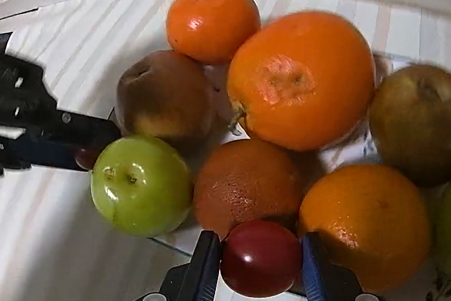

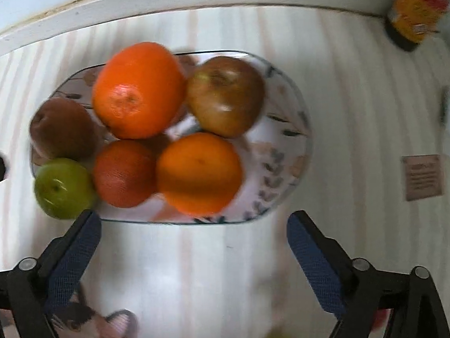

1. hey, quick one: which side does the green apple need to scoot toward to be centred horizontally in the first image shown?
right
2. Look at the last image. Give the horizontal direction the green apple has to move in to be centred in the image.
right
